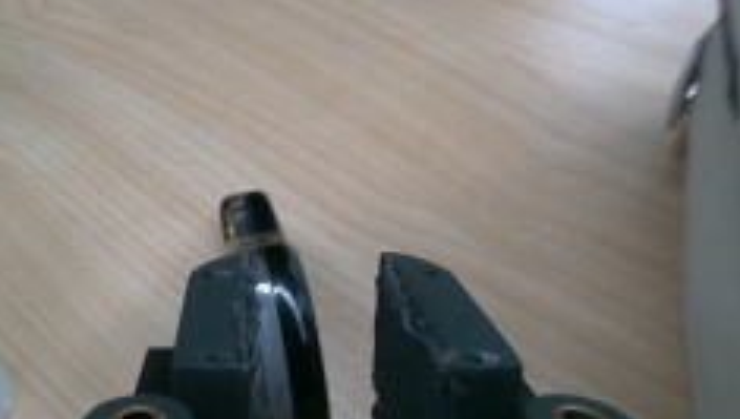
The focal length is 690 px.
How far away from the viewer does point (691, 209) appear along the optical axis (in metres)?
0.20

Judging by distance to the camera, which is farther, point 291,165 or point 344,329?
point 291,165

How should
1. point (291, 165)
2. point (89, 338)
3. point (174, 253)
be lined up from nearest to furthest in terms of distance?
1. point (89, 338)
2. point (174, 253)
3. point (291, 165)

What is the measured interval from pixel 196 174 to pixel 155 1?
0.459 feet

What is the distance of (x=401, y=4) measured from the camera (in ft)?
1.07

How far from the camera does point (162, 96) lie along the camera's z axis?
26.6 centimetres

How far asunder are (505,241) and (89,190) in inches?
5.35

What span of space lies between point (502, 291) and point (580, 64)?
130mm

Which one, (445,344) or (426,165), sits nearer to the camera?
(445,344)

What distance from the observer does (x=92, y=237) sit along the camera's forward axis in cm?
20.6

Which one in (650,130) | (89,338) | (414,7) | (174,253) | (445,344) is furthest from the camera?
(414,7)

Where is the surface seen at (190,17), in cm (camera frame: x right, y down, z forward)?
(-8.3, -8.9, 31.6)

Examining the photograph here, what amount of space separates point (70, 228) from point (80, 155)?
0.04 meters

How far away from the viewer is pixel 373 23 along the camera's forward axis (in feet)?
1.03

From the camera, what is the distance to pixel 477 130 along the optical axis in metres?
0.26

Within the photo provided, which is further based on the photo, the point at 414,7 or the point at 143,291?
the point at 414,7

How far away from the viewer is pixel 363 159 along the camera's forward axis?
240 millimetres

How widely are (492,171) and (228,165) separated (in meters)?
0.09

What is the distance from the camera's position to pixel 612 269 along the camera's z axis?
0.677 feet

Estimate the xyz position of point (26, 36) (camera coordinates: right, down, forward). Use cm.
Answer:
(-15.8, -8.1, 30.3)

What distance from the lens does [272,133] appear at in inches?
9.82

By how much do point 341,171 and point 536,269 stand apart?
0.07 m

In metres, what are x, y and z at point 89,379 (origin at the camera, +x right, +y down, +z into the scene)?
(-0.073, 0.044, 0.167)
